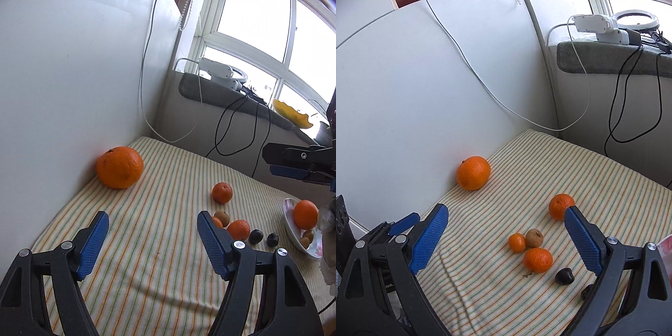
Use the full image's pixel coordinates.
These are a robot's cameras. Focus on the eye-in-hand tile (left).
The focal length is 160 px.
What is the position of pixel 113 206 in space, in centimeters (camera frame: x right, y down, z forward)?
(-7.3, 5.1, 19.9)

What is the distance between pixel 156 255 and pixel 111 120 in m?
0.20

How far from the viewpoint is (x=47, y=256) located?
0.177 ft

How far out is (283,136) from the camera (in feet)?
1.44

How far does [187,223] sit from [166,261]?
66mm

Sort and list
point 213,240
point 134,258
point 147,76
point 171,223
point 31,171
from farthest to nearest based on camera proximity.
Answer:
point 147,76 → point 171,223 → point 134,258 → point 31,171 → point 213,240

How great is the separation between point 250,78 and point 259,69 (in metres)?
0.12

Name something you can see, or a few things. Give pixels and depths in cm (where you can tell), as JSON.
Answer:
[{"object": "big orange", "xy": [120, 167], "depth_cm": 20.7}, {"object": "mandarin", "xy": [222, 192], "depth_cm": 25.9}, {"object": "flowered plate", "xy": [290, 227]}, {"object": "white wall", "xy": [40, 103], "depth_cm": 9.1}, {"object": "striped cloth", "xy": [156, 258], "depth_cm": 15.6}, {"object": "grey-covered windowsill", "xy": [234, 95], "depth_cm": 42.8}]

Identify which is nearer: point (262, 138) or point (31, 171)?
point (31, 171)

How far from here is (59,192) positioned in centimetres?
15.8

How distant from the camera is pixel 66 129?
13.8 centimetres

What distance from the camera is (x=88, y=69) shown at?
0.13m

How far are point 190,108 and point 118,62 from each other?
0.33 metres

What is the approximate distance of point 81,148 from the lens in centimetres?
18.0

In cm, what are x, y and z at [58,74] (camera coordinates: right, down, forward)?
(-9.2, -8.3, 9.5)

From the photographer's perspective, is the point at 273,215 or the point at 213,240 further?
the point at 273,215

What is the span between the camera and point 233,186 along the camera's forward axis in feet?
1.06

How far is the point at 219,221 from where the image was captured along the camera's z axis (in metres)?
0.20
